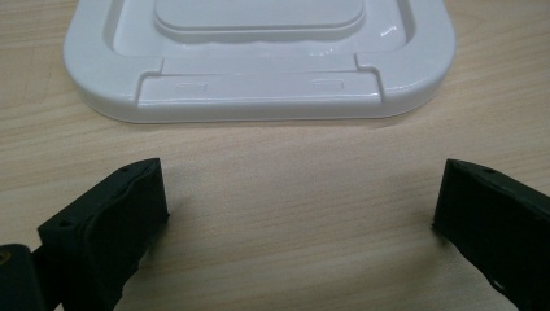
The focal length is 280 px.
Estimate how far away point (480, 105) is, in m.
0.120
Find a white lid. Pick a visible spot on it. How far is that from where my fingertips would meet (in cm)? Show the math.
Where the fingertips would meet: pixel (299, 174), depth ≈ 11.4 cm
White lid: pixel (260, 97), depth ≈ 10.9 cm
Ahead = object depth − fingertip depth = 10.9 − 11.4 = -0.5 cm
Right of the fingertips ≈ -1.5 cm
Down from the fingertips ≈ -3.0 cm
Total distance = √(ahead² + right² + down²) = √((-0.5)² + (-1.5)² + (-3.0)²) = 3.4 cm
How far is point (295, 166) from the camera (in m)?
0.108
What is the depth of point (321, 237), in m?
0.096
